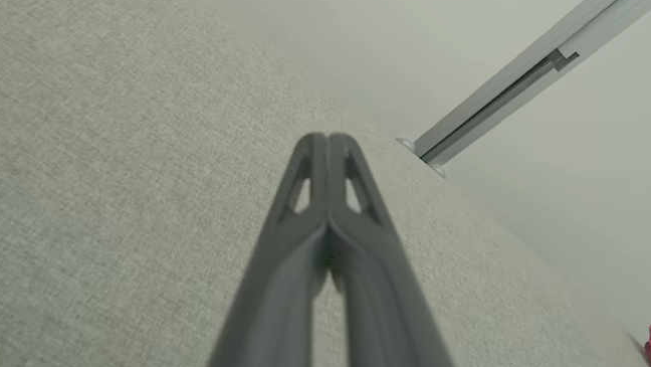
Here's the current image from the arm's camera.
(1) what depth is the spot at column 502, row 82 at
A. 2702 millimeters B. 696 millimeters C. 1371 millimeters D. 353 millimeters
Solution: B
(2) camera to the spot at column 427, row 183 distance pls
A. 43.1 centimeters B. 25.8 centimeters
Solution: A
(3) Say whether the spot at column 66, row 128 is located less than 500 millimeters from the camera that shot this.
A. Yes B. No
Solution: A
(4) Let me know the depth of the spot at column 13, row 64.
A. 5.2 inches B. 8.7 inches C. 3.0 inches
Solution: B
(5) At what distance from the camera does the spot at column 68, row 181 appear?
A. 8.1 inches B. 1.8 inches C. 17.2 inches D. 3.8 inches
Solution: A
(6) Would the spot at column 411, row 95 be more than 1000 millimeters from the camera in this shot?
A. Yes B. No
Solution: B
